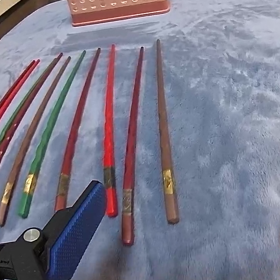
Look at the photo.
Prompt: Can you estimate how far the brown chopstick located at [168, 189] is from the dark red chopstick located at [128, 217]?
[A] 3.3 cm [B] 5.7 cm
Response: [A] 3.3 cm

Prompt: Can you estimate how far point [195, 133] is from point [162, 140]?
[A] 4.2 cm [B] 2.8 cm
Response: [B] 2.8 cm

Prompt: Can you estimate how far point [127, 147] is from point [185, 83]?
[A] 5.1 cm [B] 9.6 cm
Response: [B] 9.6 cm

Prompt: Can you estimate how far point [242, 209] is from point [48, 35]?
[A] 25.4 cm [B] 72.6 cm [C] 15.1 cm [D] 43.0 cm
Response: [D] 43.0 cm

Prompt: For the brown chopstick located at [168, 189] and point [162, 140], whose distance to the camera is larger?
[A] the brown chopstick located at [168, 189] [B] point [162, 140]
Response: [B] point [162, 140]

Prompt: Compare the depth of the dark red chopstick located at [128, 217] and point [185, 83]. Which is farther?
[A] point [185, 83] [B] the dark red chopstick located at [128, 217]
Response: [A] point [185, 83]

Prompt: Estimate the camera's range to point [127, 147].
[A] 19.7 cm [B] 14.1 cm
Response: [A] 19.7 cm

